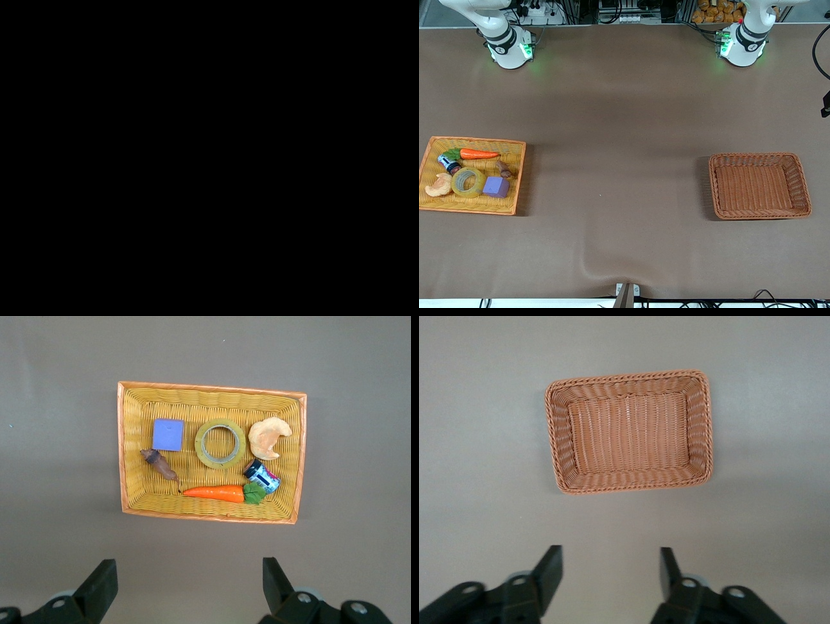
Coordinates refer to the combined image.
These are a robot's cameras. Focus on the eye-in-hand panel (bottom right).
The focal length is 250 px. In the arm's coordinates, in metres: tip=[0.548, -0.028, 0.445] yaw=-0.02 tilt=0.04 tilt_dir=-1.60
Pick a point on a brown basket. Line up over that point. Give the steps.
Brown basket: pixel (628, 431)
Where the gripper would land: (622, 477)
Offset right in the image ≈ 0.015 m
Offset up in the image ≈ 0.105 m
Image right, in the arm's axes = (cos(yaw), sin(yaw)) = (cos(-0.02), sin(-0.02)) = (1.000, -0.020)
Image up, in the arm's axes = (-sin(yaw), cos(yaw)) = (0.020, 1.000)
Move = offset right × image right + offset up × image up = 0.015 × (1.000, -0.020) + 0.105 × (0.020, 1.000) = (0.017, 0.105) m
New position = tip + move = (0.548, -0.028) + (0.017, 0.105) = (0.565, 0.077) m
Length of the move = √(0.017² + 0.105²) = 0.106 m
Already lined up (within 0.02 m)? 0.106 ≥ 0.02, so no
